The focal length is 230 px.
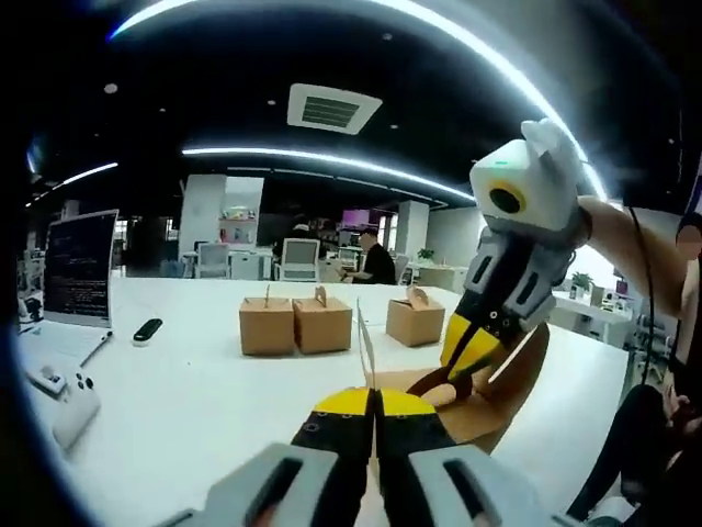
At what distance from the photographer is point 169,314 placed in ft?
1.447

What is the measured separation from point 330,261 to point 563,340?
3.026 m

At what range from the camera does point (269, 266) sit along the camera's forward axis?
3299 millimetres

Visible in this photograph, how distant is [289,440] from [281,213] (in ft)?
17.588

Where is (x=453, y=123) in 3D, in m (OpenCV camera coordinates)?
(1.004, -1.885, 2.125)

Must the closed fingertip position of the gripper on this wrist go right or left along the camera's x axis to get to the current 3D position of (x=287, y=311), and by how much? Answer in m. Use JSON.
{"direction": "left", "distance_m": 0.134}

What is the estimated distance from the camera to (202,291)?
0.717 m

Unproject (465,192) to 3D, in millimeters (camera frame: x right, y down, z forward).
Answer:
(2211, -2063, 4666)

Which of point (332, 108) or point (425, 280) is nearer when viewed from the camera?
point (332, 108)

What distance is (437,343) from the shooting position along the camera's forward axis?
1.685ft

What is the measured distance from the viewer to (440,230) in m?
6.054

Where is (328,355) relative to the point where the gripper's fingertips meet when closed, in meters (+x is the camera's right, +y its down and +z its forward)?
(-0.071, 0.081, 0.286)

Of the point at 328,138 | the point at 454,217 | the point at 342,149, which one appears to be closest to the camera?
the point at 328,138

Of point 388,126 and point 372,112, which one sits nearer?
point 372,112

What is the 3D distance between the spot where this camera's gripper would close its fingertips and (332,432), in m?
0.056

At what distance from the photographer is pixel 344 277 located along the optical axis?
2.725m

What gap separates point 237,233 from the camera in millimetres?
3367

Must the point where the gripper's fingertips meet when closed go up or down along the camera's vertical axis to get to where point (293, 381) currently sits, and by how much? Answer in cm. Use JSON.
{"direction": "down", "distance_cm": 9.4}

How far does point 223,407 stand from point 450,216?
6398 mm

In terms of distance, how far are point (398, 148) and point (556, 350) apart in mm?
3449

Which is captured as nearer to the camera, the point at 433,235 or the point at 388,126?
the point at 388,126

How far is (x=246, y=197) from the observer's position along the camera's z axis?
3421 mm

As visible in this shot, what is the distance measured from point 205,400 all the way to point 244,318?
6.21 inches

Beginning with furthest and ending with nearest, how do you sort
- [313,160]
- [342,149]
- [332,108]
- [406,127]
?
[313,160]
[342,149]
[406,127]
[332,108]

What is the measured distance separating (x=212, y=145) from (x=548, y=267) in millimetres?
4211

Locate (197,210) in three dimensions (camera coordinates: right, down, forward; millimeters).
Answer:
(-3734, -1607, 3893)

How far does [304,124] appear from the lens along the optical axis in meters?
2.288
